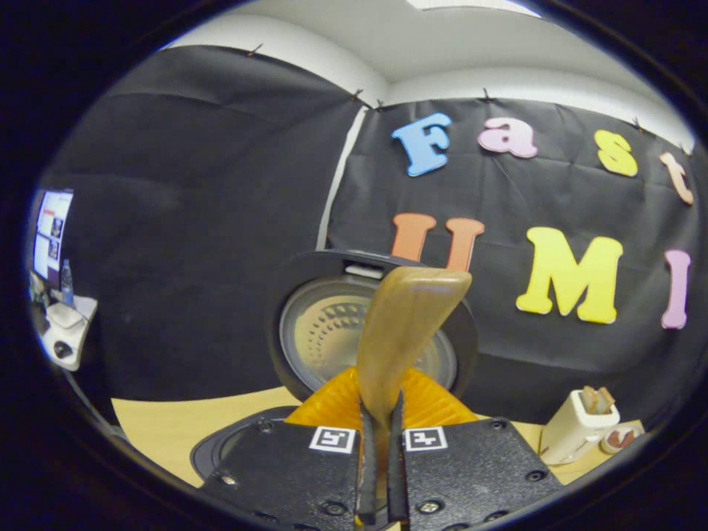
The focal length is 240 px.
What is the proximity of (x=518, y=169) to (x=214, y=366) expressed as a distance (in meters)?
1.44

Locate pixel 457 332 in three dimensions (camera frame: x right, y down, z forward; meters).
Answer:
(0.077, 0.058, 0.160)

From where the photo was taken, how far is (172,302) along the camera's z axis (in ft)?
2.19

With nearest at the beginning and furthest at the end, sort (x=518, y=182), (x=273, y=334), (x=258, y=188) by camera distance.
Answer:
1. (x=273, y=334)
2. (x=518, y=182)
3. (x=258, y=188)

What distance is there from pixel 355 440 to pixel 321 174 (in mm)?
1021

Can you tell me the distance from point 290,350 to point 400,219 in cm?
65.2

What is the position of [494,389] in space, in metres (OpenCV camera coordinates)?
(0.417, 0.428, 0.535)

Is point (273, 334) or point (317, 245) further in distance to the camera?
point (317, 245)

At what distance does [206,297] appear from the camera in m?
0.77

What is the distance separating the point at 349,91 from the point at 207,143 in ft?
2.73

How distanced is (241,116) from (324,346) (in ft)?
3.68

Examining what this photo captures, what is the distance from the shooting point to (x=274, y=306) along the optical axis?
0.23m

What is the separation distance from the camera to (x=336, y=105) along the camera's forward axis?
965mm

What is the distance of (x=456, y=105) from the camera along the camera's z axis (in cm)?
76.1

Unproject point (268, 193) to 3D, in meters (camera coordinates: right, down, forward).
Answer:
(-0.372, -0.350, 0.938)

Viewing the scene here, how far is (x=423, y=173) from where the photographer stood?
2.575 ft

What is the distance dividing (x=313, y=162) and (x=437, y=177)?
0.53 meters

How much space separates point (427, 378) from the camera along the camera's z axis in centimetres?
11.4

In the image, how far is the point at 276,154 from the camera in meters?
0.92

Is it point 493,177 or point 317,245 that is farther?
point 317,245

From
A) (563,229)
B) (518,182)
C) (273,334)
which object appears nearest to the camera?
(273,334)

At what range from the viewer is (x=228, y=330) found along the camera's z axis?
83.2 centimetres

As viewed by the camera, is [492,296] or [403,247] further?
[403,247]
